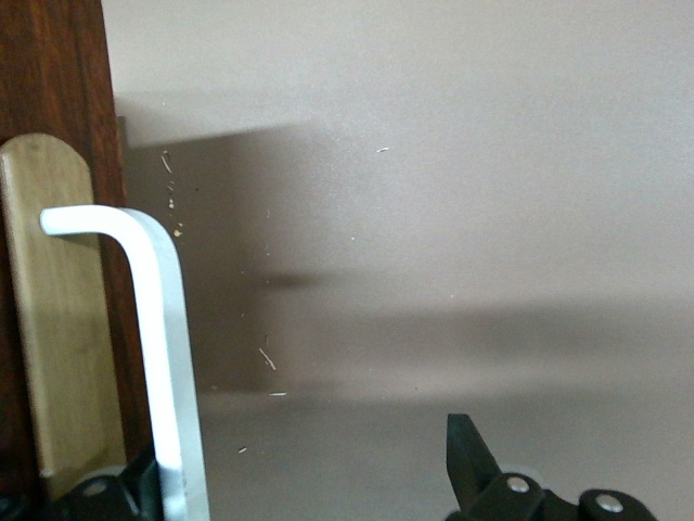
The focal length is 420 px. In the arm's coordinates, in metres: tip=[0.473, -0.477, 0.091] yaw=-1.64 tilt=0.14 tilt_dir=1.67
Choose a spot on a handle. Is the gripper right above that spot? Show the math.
Handle: at (151, 358)
Spot straight below the gripper: (356, 346)
Gap right in the image: about -0.036 m
Gap up in the image: about 0.044 m (measured parallel to the ground, though from here the point appears below the landing spot)
Image right, in the arm's axes = (cos(yaw), sin(yaw)) = (cos(-1.64), sin(-1.64)) = (-0.069, -0.998)
Image up, in the arm's axes = (-sin(yaw), cos(yaw)) = (0.998, -0.069)
Move = gap right * image right + gap up * image up = -0.036 * (-0.069, -0.998) + 0.044 * (0.998, -0.069) = (0.046, 0.033) m
Goal = tip + move = (0.473, -0.477) + (0.046, 0.033) = (0.519, -0.444) m
Length of the move = sqrt(0.046^2 + 0.033^2) = 0.057 m
Lined up (within 0.02 m)? 0.057 >= 0.02, so no
